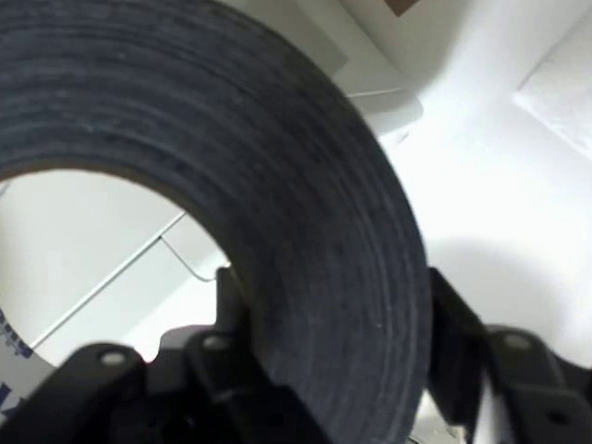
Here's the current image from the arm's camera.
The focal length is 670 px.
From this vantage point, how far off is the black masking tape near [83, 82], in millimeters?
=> Approximately 126 millimeters.
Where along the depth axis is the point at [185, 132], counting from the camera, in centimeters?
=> Approximately 13.0 centimeters.
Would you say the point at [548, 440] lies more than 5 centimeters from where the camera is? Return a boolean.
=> True
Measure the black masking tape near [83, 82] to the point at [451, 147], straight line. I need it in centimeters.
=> Approximately 49.7 centimeters.
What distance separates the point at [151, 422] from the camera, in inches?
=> Approximately 4.5 inches.
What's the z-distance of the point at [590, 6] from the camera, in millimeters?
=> Approximately 545 millimeters.
